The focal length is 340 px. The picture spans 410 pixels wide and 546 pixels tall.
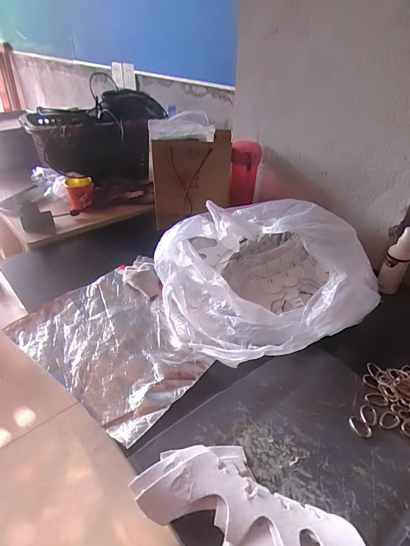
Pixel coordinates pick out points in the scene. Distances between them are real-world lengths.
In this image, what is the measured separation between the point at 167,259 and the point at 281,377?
0.941 ft

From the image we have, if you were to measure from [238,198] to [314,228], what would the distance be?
15.17 inches

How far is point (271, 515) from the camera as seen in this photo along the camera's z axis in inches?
12.82

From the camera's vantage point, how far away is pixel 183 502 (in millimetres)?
335

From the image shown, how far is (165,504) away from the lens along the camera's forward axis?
0.333 meters

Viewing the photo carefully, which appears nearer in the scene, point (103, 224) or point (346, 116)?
point (346, 116)

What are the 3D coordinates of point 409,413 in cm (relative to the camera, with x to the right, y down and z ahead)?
(26.6, 18.3, 43.8)

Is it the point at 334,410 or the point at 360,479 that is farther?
the point at 334,410

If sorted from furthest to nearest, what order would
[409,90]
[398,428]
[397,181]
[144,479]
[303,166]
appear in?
1. [303,166]
2. [397,181]
3. [409,90]
4. [398,428]
5. [144,479]

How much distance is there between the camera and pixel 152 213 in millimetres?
907

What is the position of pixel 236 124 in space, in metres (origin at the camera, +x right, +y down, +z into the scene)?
(0.087, -0.408, 0.924)

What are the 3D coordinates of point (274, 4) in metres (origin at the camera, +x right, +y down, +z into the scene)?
(0.137, -0.532, 0.667)

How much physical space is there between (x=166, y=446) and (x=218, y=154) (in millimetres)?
571

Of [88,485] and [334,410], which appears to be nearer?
[334,410]

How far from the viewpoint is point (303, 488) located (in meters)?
0.367

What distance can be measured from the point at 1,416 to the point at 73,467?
36.2 centimetres

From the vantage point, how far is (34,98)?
2.375 metres

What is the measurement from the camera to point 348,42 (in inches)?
24.14

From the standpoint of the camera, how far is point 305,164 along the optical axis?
0.771m

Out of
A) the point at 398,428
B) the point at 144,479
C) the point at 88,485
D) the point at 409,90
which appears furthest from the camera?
the point at 88,485

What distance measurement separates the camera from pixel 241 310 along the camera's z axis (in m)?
0.516

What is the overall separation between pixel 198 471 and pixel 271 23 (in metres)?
0.820

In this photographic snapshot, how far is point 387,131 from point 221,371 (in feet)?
1.706
